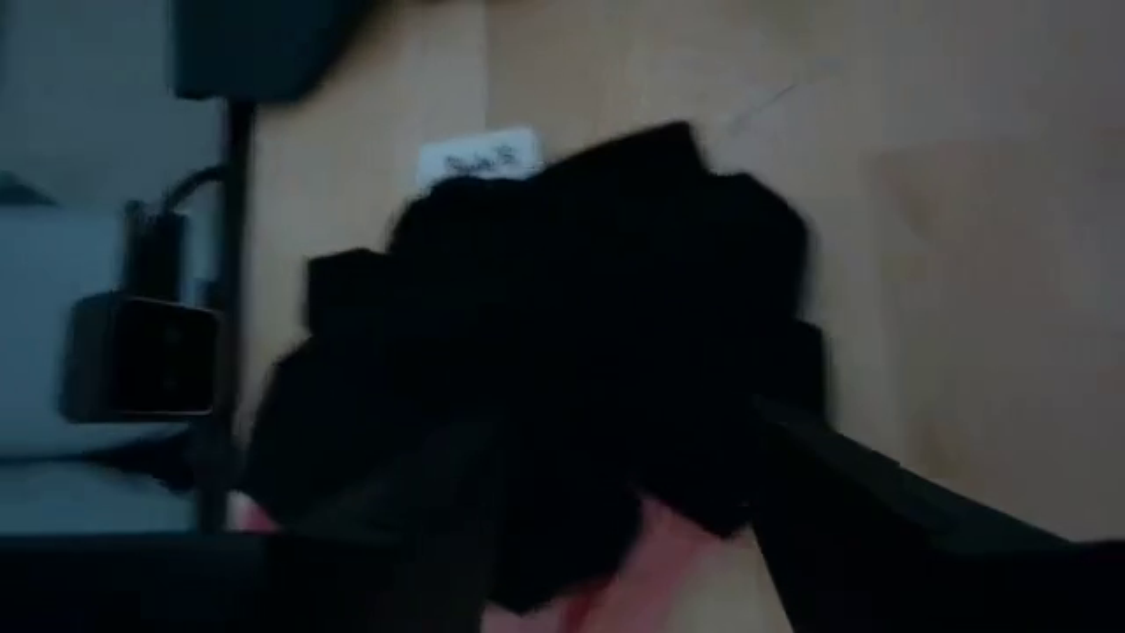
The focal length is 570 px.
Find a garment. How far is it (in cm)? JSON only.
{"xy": [572, 310], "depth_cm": 15.2}
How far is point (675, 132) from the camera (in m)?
0.176
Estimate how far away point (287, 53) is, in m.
0.244
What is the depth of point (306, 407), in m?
0.146
